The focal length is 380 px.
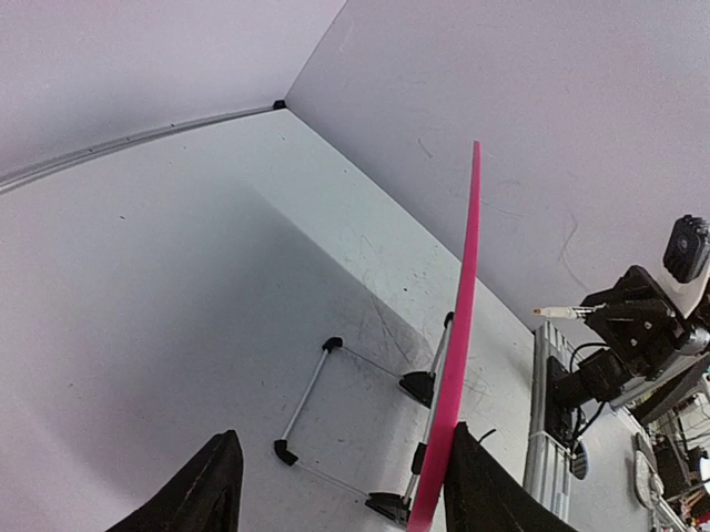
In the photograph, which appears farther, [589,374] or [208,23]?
[589,374]

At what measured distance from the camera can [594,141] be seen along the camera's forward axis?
1.822ft

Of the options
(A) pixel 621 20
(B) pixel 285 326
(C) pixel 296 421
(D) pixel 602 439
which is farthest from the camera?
(D) pixel 602 439

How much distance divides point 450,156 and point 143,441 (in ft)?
2.17

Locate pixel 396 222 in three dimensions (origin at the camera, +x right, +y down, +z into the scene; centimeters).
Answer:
(9.2, -6.7, 67.6)

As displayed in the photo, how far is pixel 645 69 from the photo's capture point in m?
0.45

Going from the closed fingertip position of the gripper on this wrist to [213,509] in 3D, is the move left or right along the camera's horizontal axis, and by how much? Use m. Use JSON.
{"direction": "left", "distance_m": 0.033}

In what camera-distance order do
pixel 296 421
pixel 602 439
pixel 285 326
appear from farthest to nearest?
pixel 602 439, pixel 285 326, pixel 296 421

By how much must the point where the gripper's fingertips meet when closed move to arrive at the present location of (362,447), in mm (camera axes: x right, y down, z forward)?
(16, 137, 255)

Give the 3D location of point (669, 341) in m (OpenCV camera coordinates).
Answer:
(0.289, 0.074, 0.246)

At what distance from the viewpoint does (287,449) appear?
1.002 feet

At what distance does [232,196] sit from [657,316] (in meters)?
0.49

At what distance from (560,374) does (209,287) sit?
64.8cm

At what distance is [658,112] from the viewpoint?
47.5cm

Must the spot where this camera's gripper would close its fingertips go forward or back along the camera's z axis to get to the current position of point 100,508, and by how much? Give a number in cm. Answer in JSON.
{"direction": "forward", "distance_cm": 9.4}

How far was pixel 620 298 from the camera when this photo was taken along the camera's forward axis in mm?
265

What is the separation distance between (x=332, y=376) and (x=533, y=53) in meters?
0.61

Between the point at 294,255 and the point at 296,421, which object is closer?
the point at 296,421

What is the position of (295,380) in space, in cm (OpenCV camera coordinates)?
(-4.9, 12.0, 35.8)

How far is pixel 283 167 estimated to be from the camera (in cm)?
58.8

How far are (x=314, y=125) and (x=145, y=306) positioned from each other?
1.891 ft

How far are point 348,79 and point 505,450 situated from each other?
0.71 m

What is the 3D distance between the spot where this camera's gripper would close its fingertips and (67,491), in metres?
0.24

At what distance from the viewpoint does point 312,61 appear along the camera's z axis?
0.71 m

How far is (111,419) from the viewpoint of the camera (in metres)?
0.23

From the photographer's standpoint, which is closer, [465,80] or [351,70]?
[465,80]

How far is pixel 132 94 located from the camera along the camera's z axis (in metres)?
0.41
